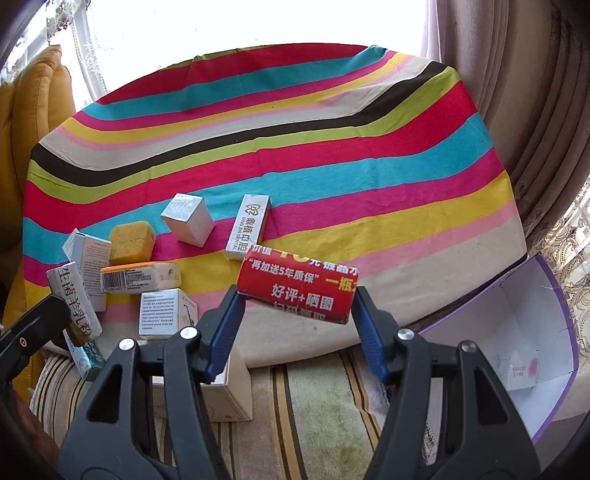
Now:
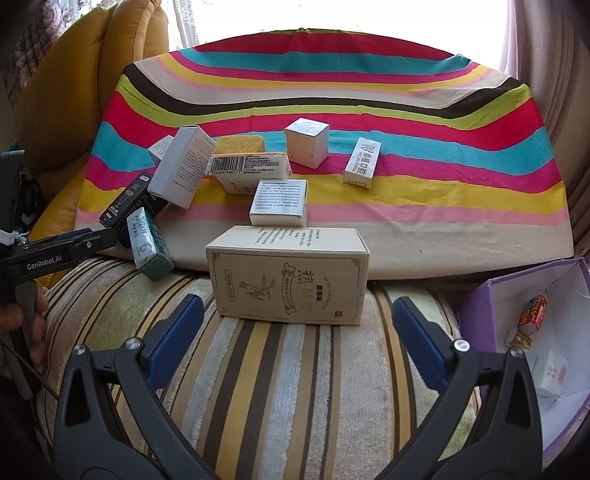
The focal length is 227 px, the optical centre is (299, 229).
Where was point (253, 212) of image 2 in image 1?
[140, 333]
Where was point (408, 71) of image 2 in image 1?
[316, 76]
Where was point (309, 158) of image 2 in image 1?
[192, 239]
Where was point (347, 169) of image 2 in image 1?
[228, 246]
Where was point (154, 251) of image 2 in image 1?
[89, 365]
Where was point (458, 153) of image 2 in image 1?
[371, 173]
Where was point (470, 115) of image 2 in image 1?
[387, 115]
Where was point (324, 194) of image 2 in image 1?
[211, 279]
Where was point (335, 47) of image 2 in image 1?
[234, 69]
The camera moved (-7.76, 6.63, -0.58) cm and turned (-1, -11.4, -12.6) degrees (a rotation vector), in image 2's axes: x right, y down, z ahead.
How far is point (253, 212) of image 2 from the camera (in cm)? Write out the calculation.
Match in image 1: (140, 333)
Lens distortion: too large to triangulate
Estimated depth ≈ 16.5 cm
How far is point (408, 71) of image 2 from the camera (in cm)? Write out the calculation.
Match in image 1: (316, 76)
Lens distortion: too large to triangulate
Estimated depth ≈ 45.4 cm
